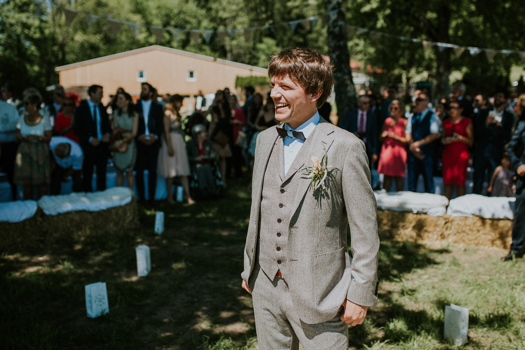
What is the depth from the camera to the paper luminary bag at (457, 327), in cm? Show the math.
Opposite edges: (457, 305), (455, 344)
True span across the view ≈ 32.8 cm
Apparent span = √((457 - 455)² + (344 - 305)²) = 39 px
Focal length ≈ 400 px
Depth = focal length · true span / apparent span = 400 · 32.8 / 39 = 336.4 cm
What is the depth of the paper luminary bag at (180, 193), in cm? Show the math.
Opposite edges: (179, 185), (179, 202)
True span across the view ≈ 34.6 cm
Apparent span = 202 - 185 = 17 px
Depth = focal length · true span / apparent span = 400 · 34.6 / 17 = 814.1 cm
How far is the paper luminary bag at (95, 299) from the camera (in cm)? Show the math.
Opposite edges: (95, 283), (98, 316)
True span across the view ≈ 31.9 cm
Apparent span = √((98 - 95)² + (316 - 283)²) = 33 px
Depth = focal length · true span / apparent span = 400 · 31.9 / 33 = 386.7 cm
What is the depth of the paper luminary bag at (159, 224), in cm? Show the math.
Opposite edges: (159, 211), (159, 234)
True span across the view ≈ 37.2 cm
Apparent span = 234 - 211 = 23 px
Depth = focal length · true span / apparent span = 400 · 37.2 / 23 = 647.0 cm
